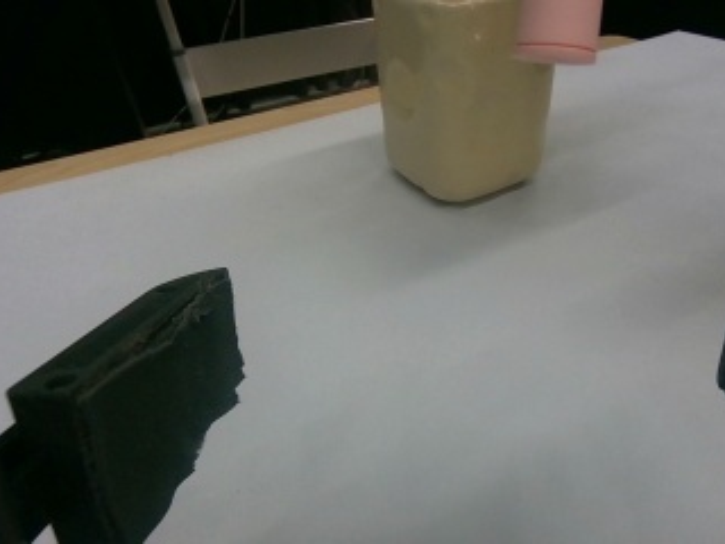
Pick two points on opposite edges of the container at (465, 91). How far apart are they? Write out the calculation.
Physical span ≈ 9.8 cm
Opposite edges: (381, 102), (549, 102)
Span in pixels = 549 - 381 = 168 px
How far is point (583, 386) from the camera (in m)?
0.194
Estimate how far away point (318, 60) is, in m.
1.634
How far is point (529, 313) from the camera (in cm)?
22.6
